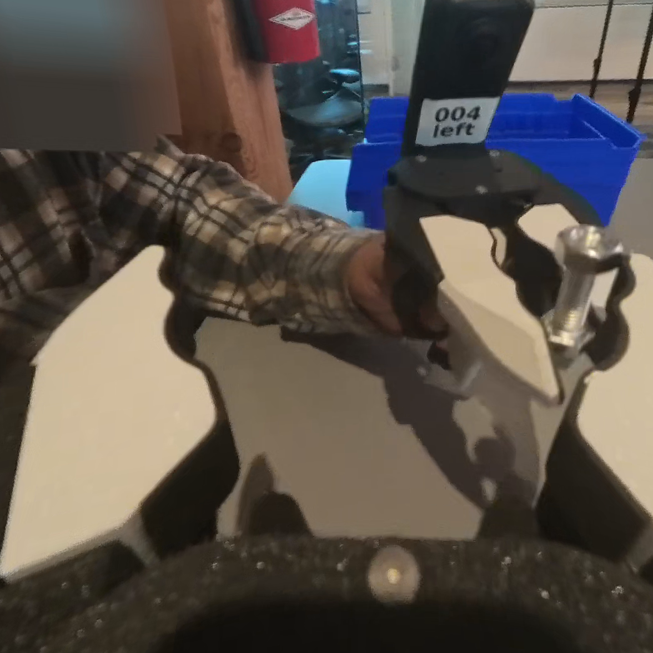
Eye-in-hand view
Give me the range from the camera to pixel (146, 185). Approximately 384 mm.
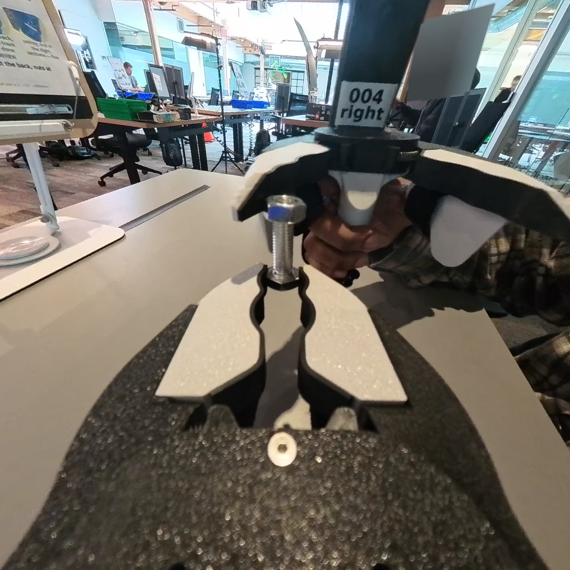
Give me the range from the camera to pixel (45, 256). Approximately 343 mm.
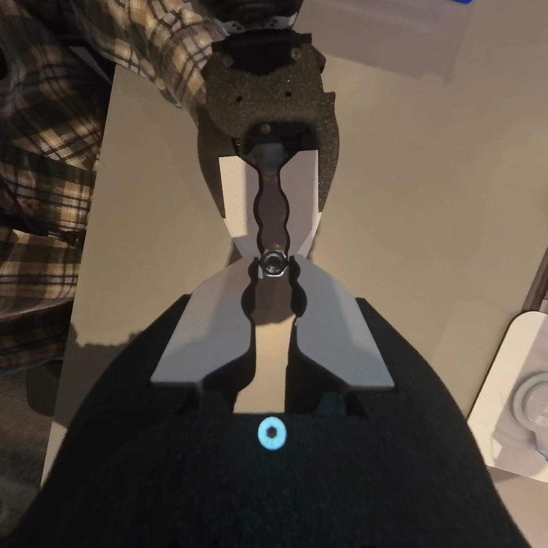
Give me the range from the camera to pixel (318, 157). Approximately 154 mm.
